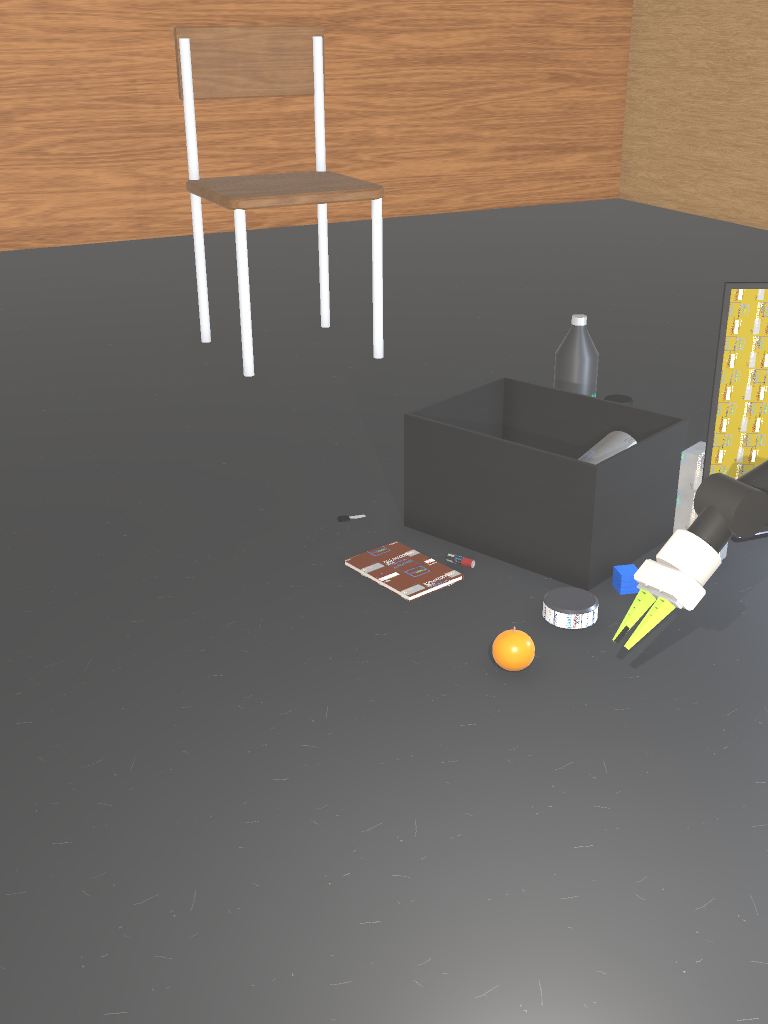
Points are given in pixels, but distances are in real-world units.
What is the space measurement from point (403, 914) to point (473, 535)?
0.892 meters

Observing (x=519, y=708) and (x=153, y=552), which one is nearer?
(x=519, y=708)

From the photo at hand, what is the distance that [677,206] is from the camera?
5.414 m

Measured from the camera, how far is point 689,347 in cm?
319.1

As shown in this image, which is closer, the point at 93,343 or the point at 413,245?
the point at 93,343

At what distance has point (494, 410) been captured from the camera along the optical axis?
2.198 metres

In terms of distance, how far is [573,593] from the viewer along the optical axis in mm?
1763

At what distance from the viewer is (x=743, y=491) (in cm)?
146.7

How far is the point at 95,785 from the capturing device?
4.547 ft

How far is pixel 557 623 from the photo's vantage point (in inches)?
67.95

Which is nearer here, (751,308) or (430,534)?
(751,308)

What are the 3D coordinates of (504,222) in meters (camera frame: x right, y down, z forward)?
(0.554, -1.332, 5.153)

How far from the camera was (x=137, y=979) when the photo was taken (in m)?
1.105

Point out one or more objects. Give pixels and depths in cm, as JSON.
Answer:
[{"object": "book", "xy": [403, 570], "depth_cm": 189.8}]

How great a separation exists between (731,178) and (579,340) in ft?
10.647

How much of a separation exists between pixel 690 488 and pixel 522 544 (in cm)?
29.6

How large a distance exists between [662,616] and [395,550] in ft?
2.014

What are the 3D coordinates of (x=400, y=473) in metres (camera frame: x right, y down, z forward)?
(0.034, -0.080, 2.326)
